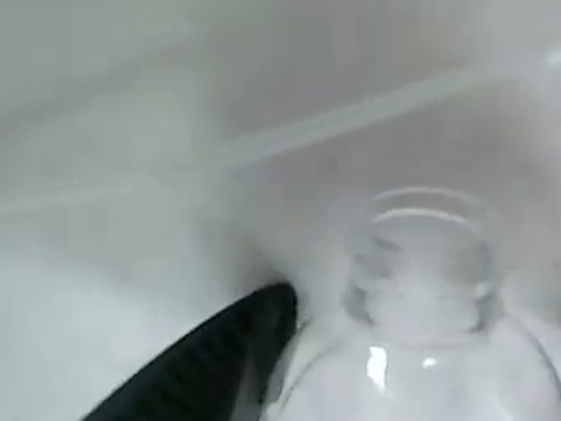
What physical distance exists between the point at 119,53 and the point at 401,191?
45 mm

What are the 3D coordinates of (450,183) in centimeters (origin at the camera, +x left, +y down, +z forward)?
(-2.6, -0.4, 11.0)

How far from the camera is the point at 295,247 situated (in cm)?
11.7

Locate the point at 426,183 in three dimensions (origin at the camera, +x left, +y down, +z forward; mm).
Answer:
(-22, -4, 111)

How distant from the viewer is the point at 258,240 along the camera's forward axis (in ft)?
0.383

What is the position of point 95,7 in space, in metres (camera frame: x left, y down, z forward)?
(0.025, -0.027, 0.104)

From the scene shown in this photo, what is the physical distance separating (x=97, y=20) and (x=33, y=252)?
3.9cm

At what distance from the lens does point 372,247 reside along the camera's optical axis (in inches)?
4.56

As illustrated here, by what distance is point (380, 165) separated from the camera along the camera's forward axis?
0.362 ft

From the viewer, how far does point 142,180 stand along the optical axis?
11.4 centimetres

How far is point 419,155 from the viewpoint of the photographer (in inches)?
4.29

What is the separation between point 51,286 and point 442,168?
0.065 metres

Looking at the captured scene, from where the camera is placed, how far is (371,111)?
0.107 meters

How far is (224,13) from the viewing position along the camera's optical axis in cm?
10.3

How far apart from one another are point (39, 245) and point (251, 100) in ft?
0.137

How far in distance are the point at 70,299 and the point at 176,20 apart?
49 millimetres

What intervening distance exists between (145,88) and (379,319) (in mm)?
51

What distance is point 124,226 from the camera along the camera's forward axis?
0.118 m
